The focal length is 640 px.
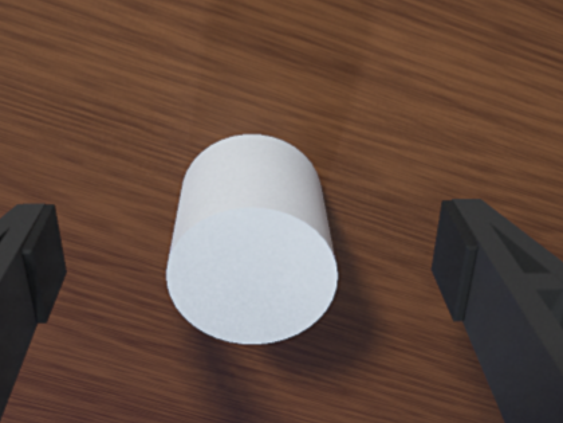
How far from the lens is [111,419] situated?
0.20 meters

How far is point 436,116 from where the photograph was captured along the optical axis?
5.76 inches

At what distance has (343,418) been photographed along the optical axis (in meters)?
0.20

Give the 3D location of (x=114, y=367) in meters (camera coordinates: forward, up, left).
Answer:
(0.183, -0.045, 0.048)

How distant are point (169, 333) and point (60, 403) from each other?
44 millimetres

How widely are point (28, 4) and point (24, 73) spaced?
0.050ft

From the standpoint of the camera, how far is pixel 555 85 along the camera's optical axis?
0.14 metres

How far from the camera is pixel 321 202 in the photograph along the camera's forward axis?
5.50 inches

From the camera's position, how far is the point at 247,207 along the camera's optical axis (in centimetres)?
12.0

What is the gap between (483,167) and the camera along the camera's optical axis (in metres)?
0.15

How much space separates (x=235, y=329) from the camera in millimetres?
135

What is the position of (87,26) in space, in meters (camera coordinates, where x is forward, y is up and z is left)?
(0.131, 0.039, 0.041)
